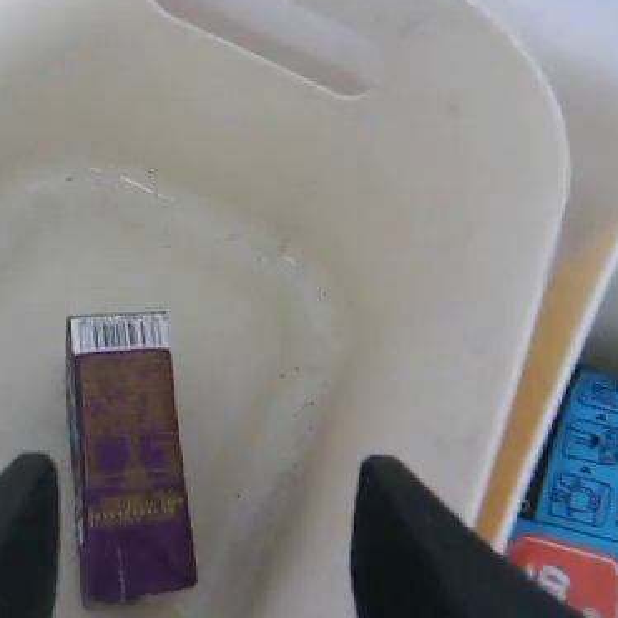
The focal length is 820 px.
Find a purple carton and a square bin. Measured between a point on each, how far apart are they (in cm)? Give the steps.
Purple carton: at (128, 452), depth ≈ 23.8 cm
Square bin: at (489, 178), depth ≈ 20.4 cm
Gap in the image plane ≈ 12.0 cm
Depth gap = 23.8 - 20.4 = 3.4 cm
Total distance = √(gap in the image plane² + depth gap²) = √(12.0² + 3.4²) = 12.5 cm
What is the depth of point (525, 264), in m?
0.18
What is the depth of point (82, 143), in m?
0.31
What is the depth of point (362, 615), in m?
0.11
